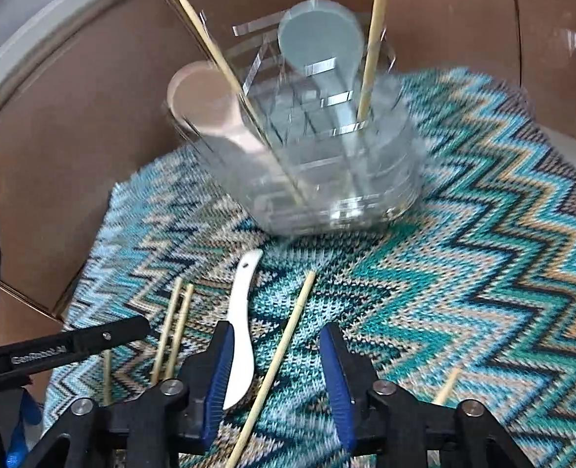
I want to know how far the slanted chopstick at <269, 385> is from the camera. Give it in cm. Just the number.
17.9
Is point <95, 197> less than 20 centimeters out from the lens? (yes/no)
no
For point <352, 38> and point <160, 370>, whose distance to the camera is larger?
point <160, 370>
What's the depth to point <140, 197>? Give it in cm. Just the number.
41.1
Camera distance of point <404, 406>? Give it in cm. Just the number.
6.6
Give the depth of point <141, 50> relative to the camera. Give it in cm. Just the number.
40.2
